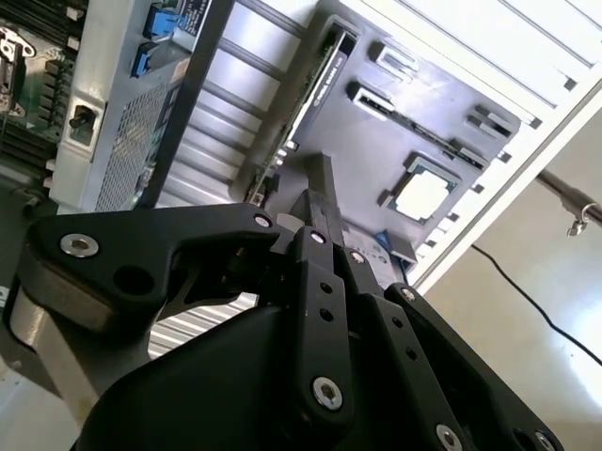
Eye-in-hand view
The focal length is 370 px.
Operator: how much further is the surface at (169,191) than the gpu @ (320,85) from the cam
Use centimeters. Round it. Write numbers in words.
Robot: thirteen centimetres
Operator: how much further is the surface at (485,373) than the surface at (250,404) from the cam
Use centimeters. Round it. Write numbers in words.
Robot: three centimetres
Operator: how much further is the surface at (428,133) than the surface at (93,218) from the cam
Use centimeters. Round it. Write numbers in words.
Robot: twenty-seven centimetres
